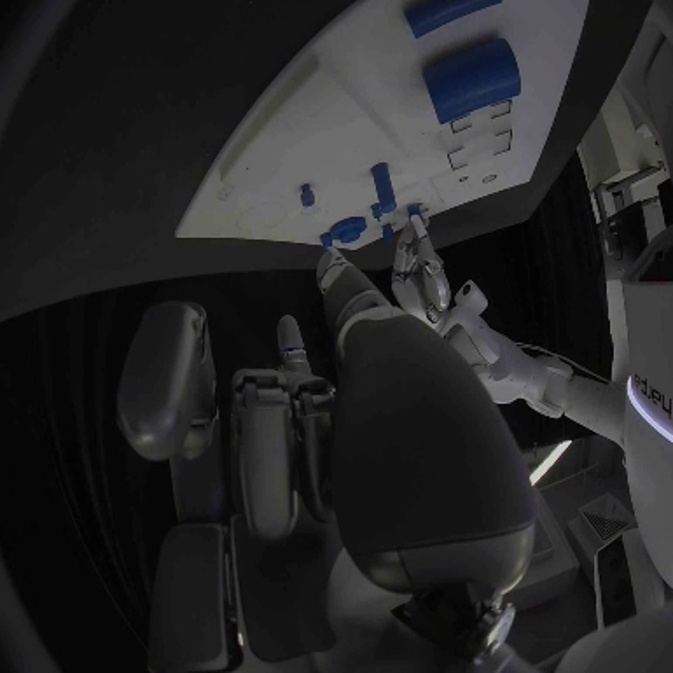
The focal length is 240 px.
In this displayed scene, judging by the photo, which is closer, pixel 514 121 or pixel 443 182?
pixel 514 121

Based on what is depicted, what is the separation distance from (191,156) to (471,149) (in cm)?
25.1

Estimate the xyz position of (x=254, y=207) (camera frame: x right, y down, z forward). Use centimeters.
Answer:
(-9.4, -11.8, 24.6)

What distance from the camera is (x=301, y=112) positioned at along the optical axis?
0.126 metres

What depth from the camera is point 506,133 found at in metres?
0.153

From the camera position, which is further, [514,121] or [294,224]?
[294,224]

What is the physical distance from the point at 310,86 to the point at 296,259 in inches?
15.29

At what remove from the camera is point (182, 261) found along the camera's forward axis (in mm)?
308

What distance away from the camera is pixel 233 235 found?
290mm

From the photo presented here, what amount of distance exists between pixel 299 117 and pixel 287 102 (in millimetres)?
16

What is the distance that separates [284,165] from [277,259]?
0.951 feet

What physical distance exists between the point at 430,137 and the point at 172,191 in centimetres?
24.9

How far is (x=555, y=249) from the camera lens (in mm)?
915

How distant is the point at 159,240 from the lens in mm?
235

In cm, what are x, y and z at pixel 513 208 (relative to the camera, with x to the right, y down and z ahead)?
(42.7, -25.7, 44.6)

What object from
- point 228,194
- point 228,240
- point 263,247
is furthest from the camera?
point 263,247

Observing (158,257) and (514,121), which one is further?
(158,257)

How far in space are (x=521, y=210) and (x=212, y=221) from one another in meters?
0.677

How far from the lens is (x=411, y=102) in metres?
0.145

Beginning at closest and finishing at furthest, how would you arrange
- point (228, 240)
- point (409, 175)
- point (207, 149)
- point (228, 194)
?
1. point (207, 149)
2. point (228, 194)
3. point (409, 175)
4. point (228, 240)

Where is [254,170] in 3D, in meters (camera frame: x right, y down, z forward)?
(-0.067, -0.108, 0.168)

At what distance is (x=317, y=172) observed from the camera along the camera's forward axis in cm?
19.7

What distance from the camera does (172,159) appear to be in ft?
0.467
